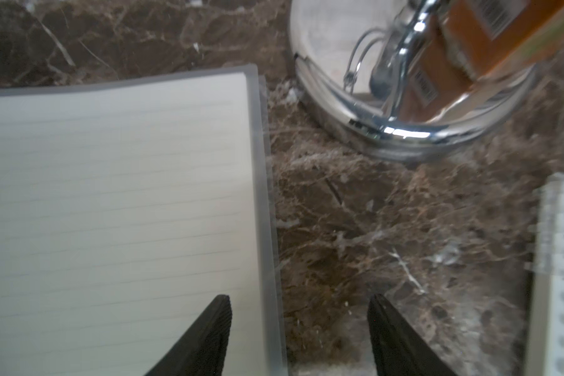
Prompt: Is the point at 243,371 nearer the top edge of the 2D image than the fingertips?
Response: no

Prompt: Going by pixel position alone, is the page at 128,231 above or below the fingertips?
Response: above

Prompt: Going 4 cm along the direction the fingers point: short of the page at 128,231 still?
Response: no

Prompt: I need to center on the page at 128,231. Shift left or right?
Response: left

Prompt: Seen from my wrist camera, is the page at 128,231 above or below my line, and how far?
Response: 1.7 cm up

